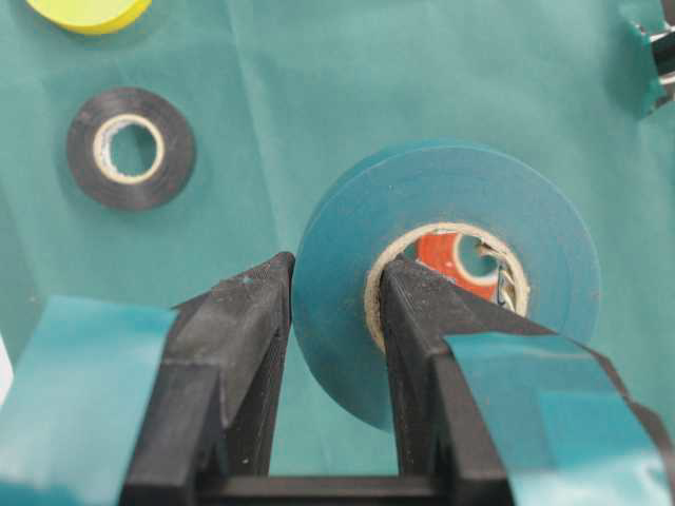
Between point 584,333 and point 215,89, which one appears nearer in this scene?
point 584,333

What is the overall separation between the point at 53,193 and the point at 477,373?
351 mm

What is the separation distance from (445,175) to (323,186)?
0.823 feet

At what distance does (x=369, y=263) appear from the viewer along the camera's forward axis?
146mm

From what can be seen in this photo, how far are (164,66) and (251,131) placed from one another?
0.061 m

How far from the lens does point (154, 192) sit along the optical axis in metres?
0.367

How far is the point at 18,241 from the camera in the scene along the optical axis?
38.3 cm

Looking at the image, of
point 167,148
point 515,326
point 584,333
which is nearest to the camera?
point 515,326

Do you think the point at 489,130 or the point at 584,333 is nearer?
the point at 584,333

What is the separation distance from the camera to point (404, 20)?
1.263ft

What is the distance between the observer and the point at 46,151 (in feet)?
1.252

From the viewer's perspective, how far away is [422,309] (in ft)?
0.369

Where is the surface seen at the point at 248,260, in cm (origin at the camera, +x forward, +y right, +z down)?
(38.9, -4.9, 0.5)

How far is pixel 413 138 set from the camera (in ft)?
1.276

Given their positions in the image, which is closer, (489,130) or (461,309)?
(461,309)

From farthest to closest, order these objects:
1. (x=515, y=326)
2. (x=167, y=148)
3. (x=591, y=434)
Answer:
1. (x=167, y=148)
2. (x=515, y=326)
3. (x=591, y=434)

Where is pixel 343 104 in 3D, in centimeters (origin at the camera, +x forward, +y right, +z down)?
(38.6, 0.6, -8.4)

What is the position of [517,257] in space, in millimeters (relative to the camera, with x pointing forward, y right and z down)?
(144, 39, 1)

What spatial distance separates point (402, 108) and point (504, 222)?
25.8cm

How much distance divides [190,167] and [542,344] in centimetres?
30.3

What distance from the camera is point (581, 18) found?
0.387 m

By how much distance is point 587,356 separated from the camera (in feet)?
0.282

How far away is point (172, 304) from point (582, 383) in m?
0.331
